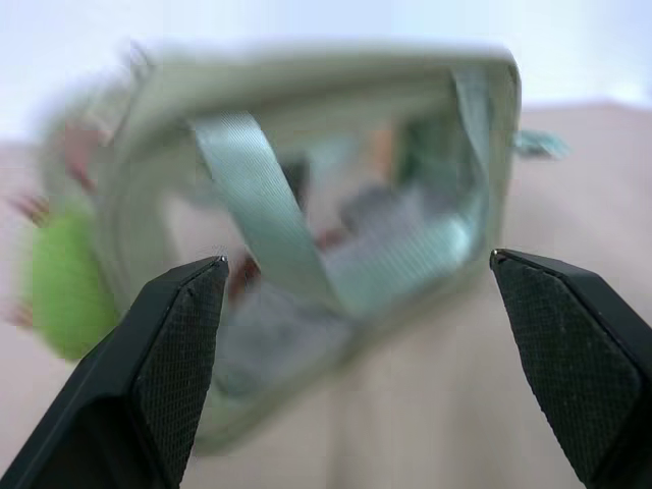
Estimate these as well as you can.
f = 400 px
Which has the lower depth value, the point at (474,119) or the point at (131,457)?
A: the point at (474,119)
B: the point at (131,457)
=> B
Can you tell if the point at (320,417) is more than 9 cm away from the camera?
A: Yes
B: No
=> A
The point at (335,346) is it farther from camera than the point at (110,265)?
A: Yes
B: No
=> A
Checking: how far is the point at (431,237) from my camera right now?
A: 22.4 cm
B: 46.6 cm
C: 97.1 cm
D: 10.7 cm
=> A
